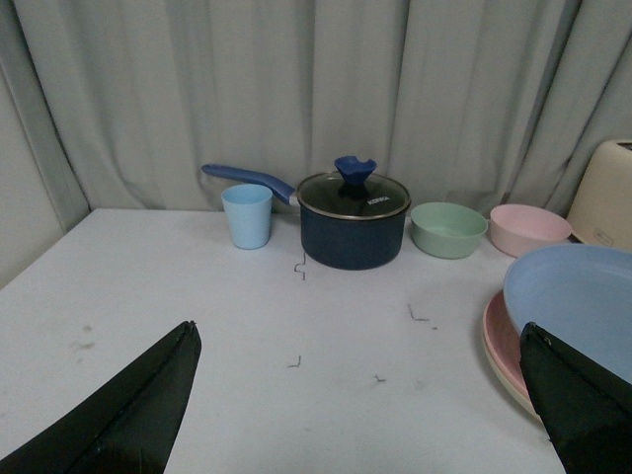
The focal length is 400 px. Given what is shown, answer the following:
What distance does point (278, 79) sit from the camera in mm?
578

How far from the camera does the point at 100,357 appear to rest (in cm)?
43.4

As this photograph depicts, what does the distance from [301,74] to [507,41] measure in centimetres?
29.1

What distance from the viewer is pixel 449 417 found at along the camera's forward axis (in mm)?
374

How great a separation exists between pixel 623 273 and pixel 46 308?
0.709m

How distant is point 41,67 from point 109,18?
127mm

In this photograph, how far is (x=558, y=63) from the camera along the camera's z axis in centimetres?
57.0

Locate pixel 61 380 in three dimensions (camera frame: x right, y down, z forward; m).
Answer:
(-0.265, 0.144, 0.408)

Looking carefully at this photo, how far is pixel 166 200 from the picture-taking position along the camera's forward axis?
0.717m

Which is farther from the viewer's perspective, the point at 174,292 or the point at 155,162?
the point at 155,162

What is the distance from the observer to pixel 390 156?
636 millimetres

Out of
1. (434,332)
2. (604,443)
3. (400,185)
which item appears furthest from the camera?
(400,185)

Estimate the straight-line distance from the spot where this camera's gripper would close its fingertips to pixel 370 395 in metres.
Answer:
0.326

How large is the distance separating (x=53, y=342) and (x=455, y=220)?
602 millimetres

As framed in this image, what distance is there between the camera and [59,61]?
0.560 meters

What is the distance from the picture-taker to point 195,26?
1.804ft

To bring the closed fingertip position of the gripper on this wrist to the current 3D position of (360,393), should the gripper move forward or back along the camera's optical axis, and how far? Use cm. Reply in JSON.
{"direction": "forward", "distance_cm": 29.6}

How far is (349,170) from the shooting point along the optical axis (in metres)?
0.564

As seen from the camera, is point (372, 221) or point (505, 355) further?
point (372, 221)

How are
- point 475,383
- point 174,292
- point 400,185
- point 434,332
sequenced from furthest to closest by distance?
point 400,185, point 174,292, point 434,332, point 475,383

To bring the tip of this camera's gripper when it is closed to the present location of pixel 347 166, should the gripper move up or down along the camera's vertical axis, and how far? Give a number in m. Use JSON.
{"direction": "up", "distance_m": 0.131}

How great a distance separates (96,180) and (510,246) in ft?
2.317

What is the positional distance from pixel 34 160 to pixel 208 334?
0.395 metres

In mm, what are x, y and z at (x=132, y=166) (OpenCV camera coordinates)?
(-315, -131, 675)

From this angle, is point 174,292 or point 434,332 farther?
point 174,292

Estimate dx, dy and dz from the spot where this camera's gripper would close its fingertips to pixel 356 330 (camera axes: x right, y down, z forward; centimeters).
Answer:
(4.1, 8.4, 37.5)

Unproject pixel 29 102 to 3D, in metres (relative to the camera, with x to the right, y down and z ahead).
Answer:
(-0.415, -0.203, 0.565)
